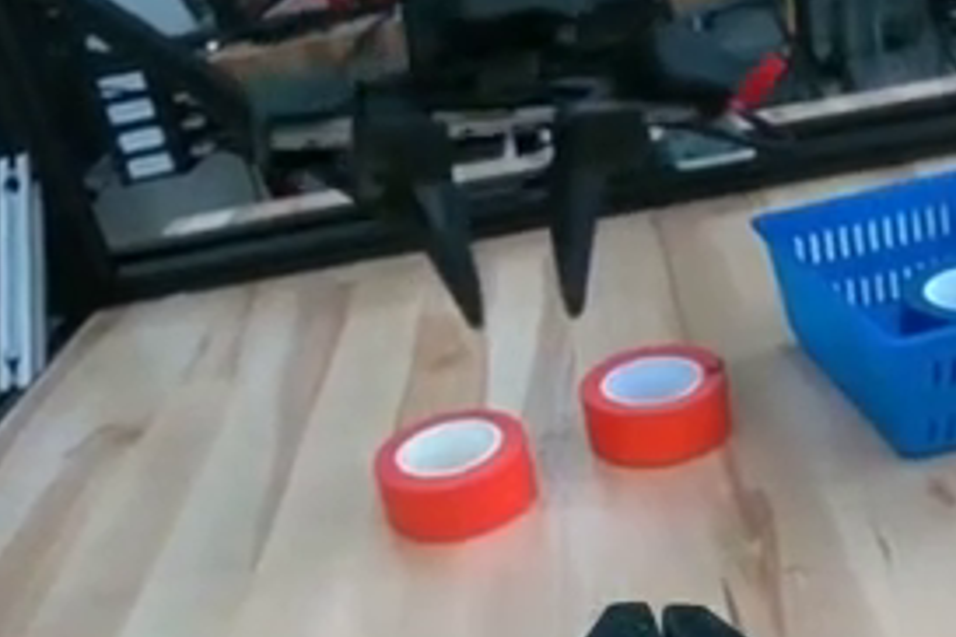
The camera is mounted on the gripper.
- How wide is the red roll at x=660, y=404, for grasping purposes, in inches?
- 2.2 in
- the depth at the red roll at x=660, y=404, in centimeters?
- 45.1 cm
